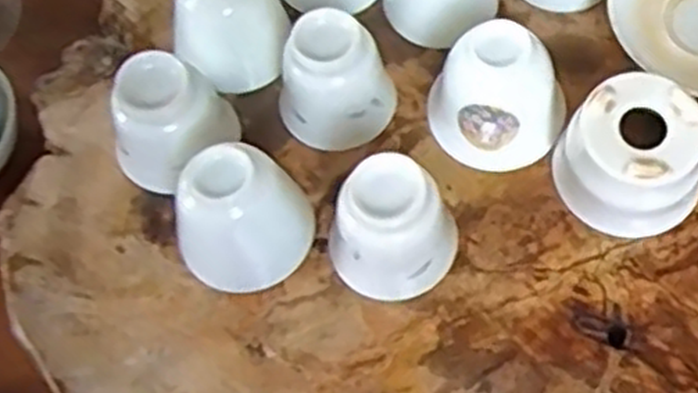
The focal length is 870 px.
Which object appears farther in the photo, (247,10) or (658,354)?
(247,10)

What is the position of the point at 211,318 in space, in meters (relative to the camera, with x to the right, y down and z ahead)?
(-0.053, 0.048, 0.354)

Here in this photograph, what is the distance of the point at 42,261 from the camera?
36.7 centimetres

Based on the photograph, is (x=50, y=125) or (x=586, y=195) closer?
(x=586, y=195)

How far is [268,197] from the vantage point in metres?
0.331

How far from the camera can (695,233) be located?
0.347 m

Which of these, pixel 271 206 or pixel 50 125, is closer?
pixel 271 206

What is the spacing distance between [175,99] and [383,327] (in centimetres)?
12.1

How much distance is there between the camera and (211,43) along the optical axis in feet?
1.245

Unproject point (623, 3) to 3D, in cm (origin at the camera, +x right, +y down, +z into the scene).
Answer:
(12.5, -8.8, 37.9)

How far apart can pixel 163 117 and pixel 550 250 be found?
164 millimetres

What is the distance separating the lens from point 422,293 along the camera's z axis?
0.350 metres

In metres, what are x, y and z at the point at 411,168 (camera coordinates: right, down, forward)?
(0.023, -0.010, 0.316)

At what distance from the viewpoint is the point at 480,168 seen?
0.366m

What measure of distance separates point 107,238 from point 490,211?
0.159 meters

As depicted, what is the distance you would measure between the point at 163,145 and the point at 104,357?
84 millimetres

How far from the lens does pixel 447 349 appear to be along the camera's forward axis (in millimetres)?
340

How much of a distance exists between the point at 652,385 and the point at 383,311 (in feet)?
0.352

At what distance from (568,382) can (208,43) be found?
20.6 centimetres

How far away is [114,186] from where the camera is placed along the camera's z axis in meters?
0.382

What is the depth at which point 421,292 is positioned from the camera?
349 millimetres
